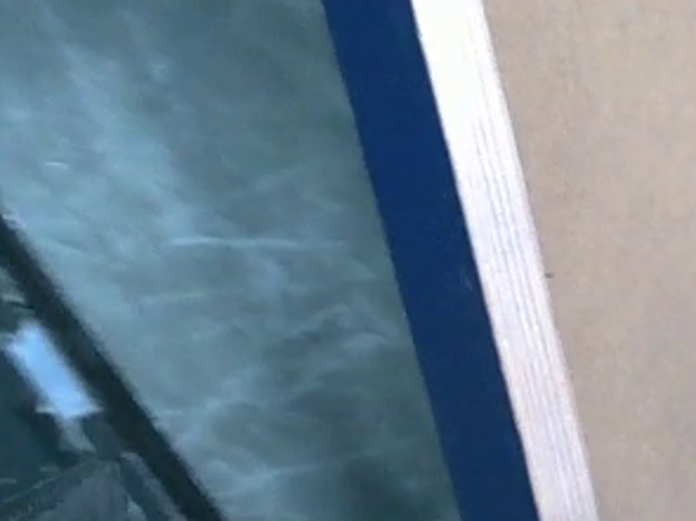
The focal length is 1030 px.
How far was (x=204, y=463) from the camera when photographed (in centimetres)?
29.5

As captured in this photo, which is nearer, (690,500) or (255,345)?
(690,500)

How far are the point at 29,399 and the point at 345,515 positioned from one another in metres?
0.096

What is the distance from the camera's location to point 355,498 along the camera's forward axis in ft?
1.010

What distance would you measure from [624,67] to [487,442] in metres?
0.087

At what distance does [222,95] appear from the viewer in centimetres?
29.2

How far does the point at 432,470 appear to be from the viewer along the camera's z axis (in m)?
0.315

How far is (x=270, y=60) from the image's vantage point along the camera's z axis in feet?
0.968

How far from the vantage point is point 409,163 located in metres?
0.161

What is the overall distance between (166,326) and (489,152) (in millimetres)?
155

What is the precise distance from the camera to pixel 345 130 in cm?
30.2

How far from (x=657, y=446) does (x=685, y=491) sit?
1.5 centimetres

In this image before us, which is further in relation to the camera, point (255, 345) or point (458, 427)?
point (255, 345)

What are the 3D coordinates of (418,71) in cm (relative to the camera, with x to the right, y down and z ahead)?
(1.1, -2.8, 15.4)

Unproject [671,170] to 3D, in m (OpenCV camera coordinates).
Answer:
(0.070, -0.019, 0.217)

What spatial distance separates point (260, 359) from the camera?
0.298 metres

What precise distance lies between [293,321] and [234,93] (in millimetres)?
66

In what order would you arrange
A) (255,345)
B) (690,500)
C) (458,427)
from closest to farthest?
(458,427) < (690,500) < (255,345)

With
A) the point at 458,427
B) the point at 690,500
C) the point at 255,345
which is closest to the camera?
the point at 458,427

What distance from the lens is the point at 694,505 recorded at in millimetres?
215

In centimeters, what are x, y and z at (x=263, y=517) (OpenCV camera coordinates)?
(-2.5, 7.6, 30.0)

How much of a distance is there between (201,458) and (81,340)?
1.85 inches
